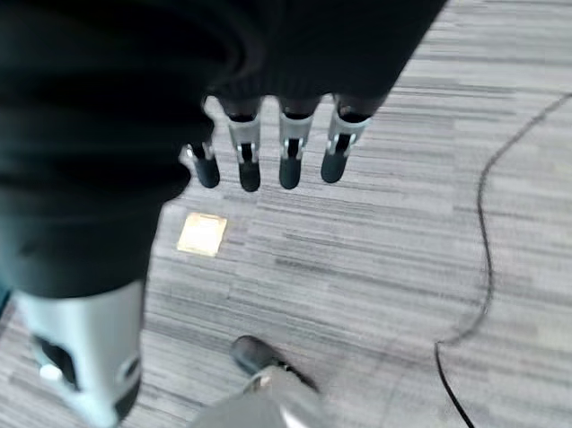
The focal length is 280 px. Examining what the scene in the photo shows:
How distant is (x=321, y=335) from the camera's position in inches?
22.29

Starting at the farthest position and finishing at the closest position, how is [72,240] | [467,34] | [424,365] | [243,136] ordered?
[467,34]
[424,365]
[243,136]
[72,240]

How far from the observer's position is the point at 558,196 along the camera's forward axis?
646 millimetres

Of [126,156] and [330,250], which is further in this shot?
[330,250]

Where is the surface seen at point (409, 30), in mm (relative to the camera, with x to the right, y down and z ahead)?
(29, -44, 72)

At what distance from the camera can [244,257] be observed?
660 mm

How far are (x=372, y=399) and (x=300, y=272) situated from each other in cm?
26.9

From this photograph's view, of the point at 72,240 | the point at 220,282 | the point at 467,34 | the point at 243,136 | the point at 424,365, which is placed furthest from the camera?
the point at 467,34

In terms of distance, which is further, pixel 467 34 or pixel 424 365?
pixel 467 34

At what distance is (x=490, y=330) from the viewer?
1.776ft

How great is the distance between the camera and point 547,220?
24.63 inches

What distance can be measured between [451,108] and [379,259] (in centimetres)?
47.8

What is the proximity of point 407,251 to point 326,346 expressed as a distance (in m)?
0.266

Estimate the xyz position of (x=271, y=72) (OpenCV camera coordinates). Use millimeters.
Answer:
(-4, -38, 79)

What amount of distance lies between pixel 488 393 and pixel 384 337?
0.187 m

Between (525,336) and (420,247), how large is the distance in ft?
0.774

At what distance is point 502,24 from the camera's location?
3.031 feet

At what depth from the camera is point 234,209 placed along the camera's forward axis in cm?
72.3

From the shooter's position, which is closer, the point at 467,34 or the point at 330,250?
the point at 330,250

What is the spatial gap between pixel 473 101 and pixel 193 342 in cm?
92.2

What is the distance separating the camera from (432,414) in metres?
0.492

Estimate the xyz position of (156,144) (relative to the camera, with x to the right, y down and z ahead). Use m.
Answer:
(-0.030, -0.016, 0.065)

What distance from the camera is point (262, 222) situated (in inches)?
27.39
